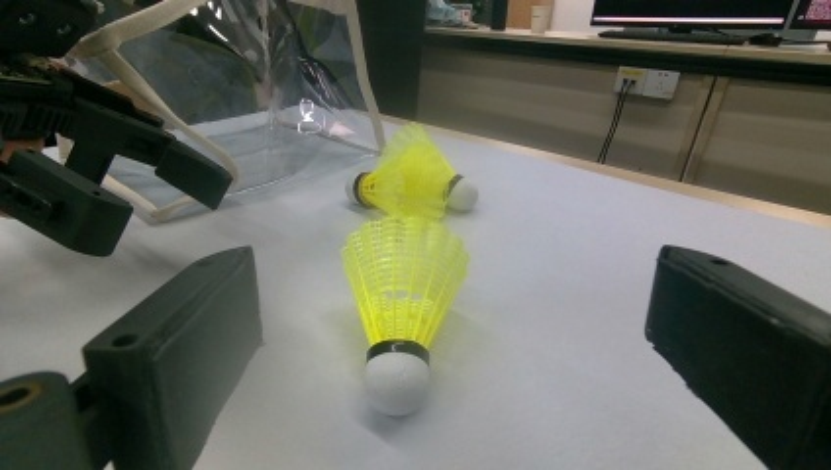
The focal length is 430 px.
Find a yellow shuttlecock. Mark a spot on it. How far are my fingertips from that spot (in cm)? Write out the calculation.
Where the fingertips would meet: at (448, 259), depth ~ 11.2 cm
Yellow shuttlecock: at (404, 257), depth ~ 19.8 cm
Forward = object depth - fingertip depth = 19.8 - 11.2 = 8.6 cm
Right of the fingertips ~ -1.3 cm
Down from the fingertips ~ 0.4 cm
Straight-line distance = sqrt(forward**2 + right**2 + down**2) = sqrt(8.6**2 + (-1.3)**2 + 0.4**2) = 8.7 cm
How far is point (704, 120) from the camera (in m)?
1.347
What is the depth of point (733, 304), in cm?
6.9
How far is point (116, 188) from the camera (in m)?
0.343
